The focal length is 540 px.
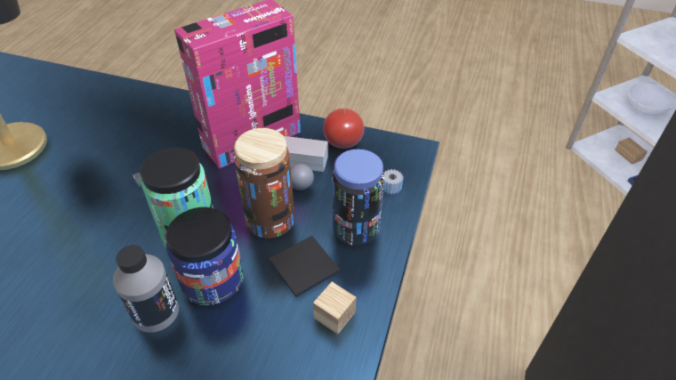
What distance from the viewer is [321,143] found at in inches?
33.39

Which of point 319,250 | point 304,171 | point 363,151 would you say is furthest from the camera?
point 304,171

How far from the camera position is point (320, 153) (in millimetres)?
833

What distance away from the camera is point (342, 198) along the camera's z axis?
0.686 metres

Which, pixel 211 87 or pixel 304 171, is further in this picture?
pixel 304 171

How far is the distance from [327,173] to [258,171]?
0.205 metres

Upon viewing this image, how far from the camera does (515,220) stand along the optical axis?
1.699 metres

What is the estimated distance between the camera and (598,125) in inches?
79.25

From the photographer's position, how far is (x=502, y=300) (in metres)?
1.503

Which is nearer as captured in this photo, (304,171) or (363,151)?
(363,151)

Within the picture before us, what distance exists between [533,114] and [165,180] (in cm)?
173.3

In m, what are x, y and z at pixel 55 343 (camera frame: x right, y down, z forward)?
(-0.341, 0.185, 0.655)

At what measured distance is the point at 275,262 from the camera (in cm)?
72.9

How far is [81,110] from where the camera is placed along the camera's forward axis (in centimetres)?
95.7

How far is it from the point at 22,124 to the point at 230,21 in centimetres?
43.6

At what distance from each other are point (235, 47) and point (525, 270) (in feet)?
3.820

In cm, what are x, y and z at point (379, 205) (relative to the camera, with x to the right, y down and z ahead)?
(5.5, 2.0, 71.1)

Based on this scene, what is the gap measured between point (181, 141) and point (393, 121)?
1.232 m

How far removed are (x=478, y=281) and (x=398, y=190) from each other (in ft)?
2.731

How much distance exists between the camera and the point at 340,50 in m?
2.357

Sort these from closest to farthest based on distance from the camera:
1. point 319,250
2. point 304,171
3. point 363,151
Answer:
point 363,151
point 319,250
point 304,171

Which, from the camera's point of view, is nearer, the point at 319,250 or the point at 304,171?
the point at 319,250

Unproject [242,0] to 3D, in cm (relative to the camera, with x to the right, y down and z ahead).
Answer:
(-47.7, -94.6, 266.0)
